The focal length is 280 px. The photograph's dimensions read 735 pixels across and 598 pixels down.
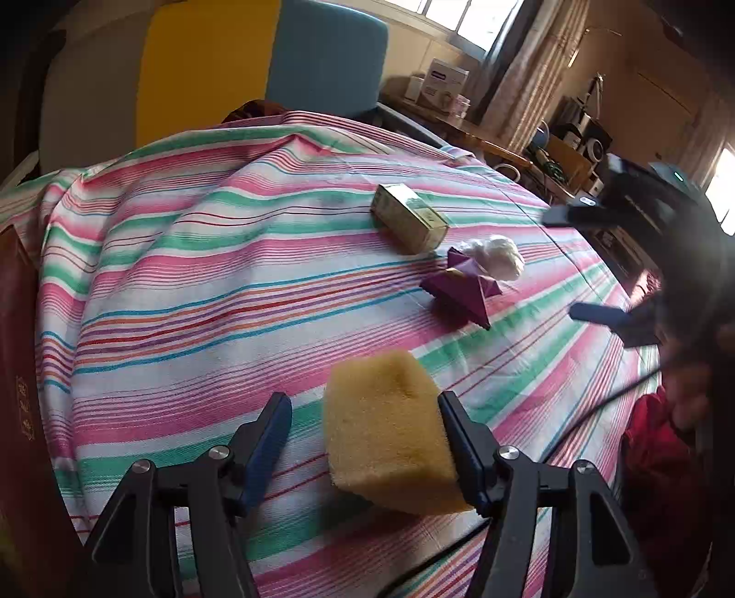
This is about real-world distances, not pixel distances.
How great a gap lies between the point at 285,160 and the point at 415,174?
18.9 cm

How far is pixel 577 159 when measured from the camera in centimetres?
131.8

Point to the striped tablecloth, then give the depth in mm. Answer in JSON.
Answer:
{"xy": [184, 285], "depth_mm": 145}

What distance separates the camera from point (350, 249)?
8.33 inches

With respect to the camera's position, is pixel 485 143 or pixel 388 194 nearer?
pixel 388 194

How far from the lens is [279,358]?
140mm

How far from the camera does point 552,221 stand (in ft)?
0.467

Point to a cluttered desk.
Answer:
(483, 139)

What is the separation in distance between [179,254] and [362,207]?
6.65 inches

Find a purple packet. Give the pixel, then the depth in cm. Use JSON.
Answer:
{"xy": [462, 294], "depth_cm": 18.6}

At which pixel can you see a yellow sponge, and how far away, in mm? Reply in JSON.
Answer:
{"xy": [385, 428], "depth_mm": 96}

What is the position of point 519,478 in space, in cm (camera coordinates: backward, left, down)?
(-6.1, -4.4, 4.4)

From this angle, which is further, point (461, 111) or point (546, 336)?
point (461, 111)

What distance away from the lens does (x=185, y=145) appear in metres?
0.212

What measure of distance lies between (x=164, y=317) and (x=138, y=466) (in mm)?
92

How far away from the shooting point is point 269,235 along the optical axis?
7.42 inches

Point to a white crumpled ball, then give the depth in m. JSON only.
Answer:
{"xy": [494, 257], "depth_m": 0.216}

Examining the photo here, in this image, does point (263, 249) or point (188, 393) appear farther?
point (263, 249)

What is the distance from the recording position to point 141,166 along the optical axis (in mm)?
195

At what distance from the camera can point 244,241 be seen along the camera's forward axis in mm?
181

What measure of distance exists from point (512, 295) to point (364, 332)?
167 millimetres

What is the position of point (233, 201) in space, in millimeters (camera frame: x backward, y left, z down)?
(-196, 103, -95)

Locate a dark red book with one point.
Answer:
[17, 368]
